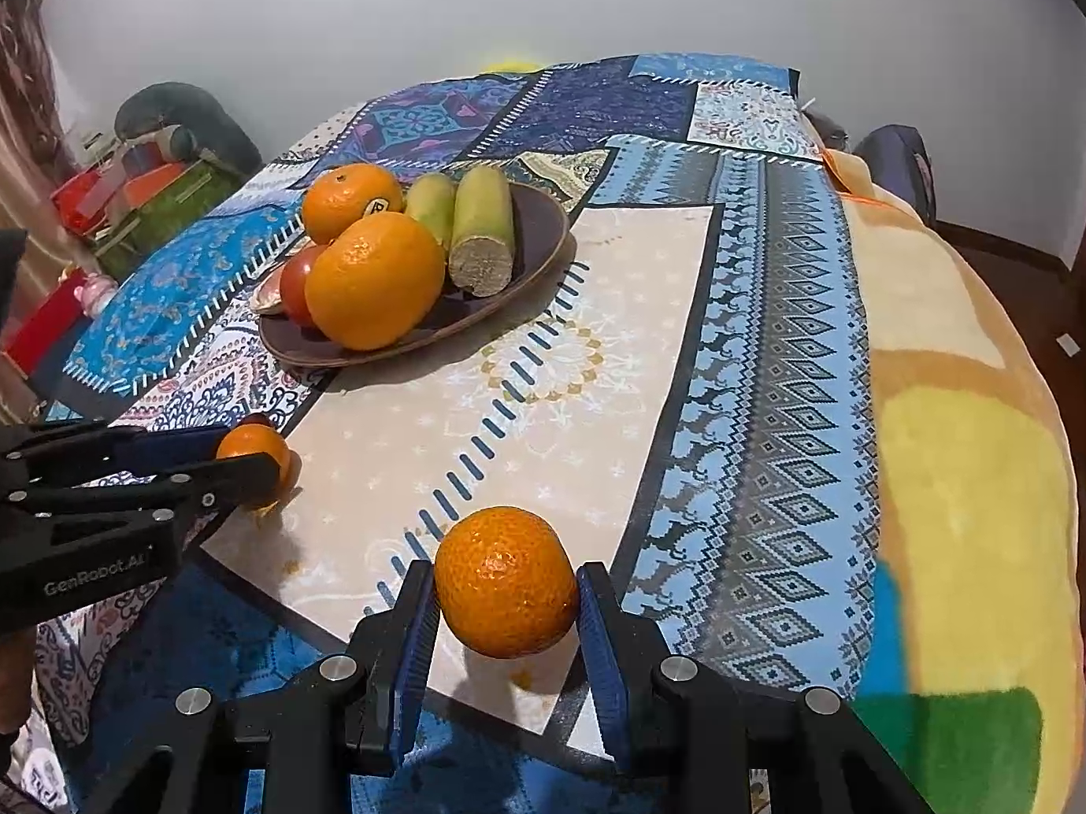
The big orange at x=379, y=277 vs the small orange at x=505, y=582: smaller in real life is the small orange.
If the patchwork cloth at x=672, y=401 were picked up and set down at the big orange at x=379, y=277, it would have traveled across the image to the left.
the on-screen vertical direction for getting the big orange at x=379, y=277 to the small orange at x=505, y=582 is down
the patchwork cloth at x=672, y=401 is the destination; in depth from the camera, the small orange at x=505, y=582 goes farther
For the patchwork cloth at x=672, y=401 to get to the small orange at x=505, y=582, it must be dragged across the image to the left.
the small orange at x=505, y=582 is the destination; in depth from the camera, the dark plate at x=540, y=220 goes closer
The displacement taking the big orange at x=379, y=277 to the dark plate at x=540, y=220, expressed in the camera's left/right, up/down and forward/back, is 7.1cm right, 6.3cm up and 7.2cm forward.
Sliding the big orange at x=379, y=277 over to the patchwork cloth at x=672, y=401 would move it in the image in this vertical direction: down.
